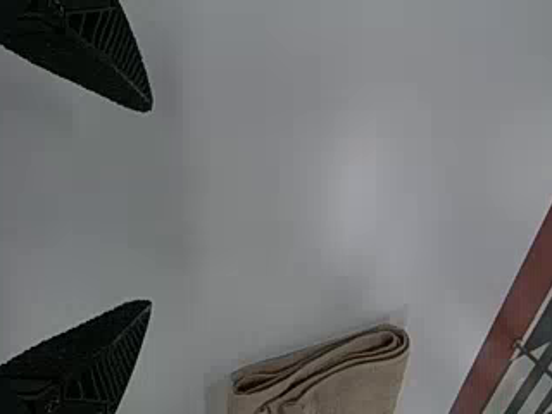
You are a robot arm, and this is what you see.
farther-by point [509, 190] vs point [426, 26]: 14.7 cm
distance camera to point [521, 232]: 46.8 cm
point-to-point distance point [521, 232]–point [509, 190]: 9.6 cm
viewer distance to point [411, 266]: 40.5 cm
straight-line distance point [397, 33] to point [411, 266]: 24.9 cm
